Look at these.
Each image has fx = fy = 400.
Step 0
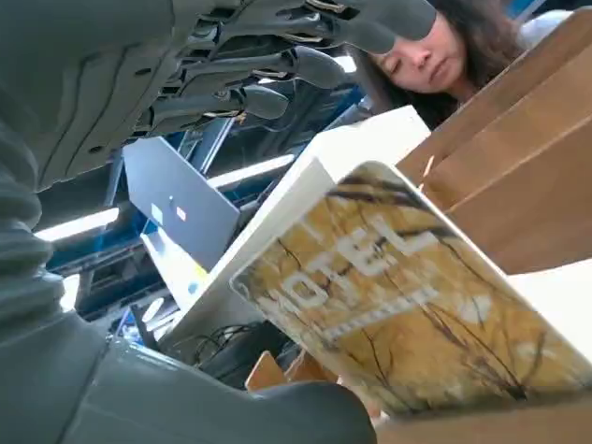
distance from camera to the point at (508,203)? 12.8 centimetres
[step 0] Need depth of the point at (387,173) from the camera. 6.0 centimetres
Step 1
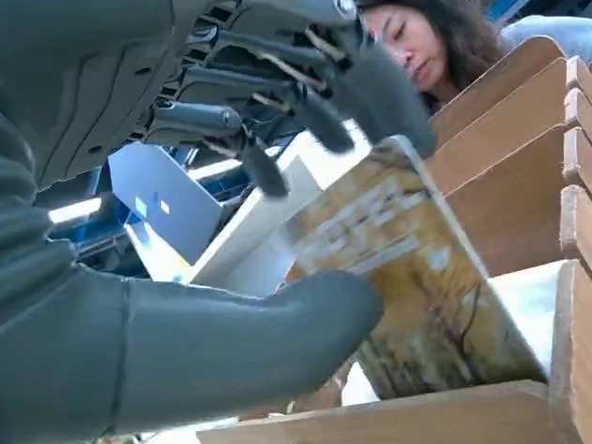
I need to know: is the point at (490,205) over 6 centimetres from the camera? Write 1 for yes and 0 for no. 1
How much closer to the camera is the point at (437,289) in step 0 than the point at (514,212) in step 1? 6.1 centimetres
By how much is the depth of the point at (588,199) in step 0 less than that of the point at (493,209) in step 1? 2.2 centimetres
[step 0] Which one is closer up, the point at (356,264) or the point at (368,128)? the point at (356,264)
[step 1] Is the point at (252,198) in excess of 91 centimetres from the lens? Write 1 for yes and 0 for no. 0
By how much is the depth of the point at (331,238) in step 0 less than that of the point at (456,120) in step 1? 12.8 centimetres
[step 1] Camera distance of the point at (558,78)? 15.1 centimetres
